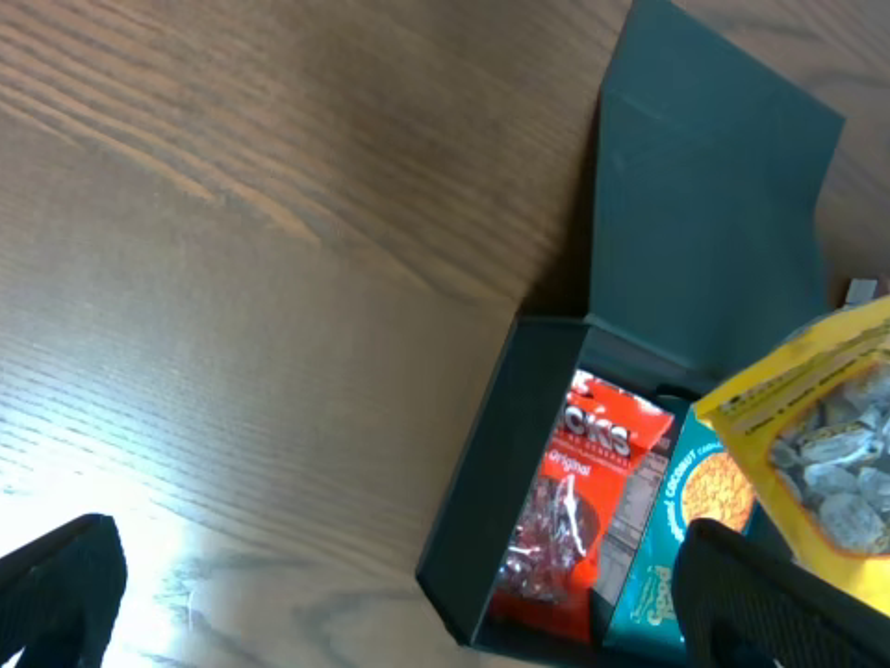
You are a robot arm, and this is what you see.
[INFO] the yellow packet forward offset from the fingertips along the gripper's pointing direction: 109 mm
[INFO] lateral correction for the yellow packet: right 192 mm
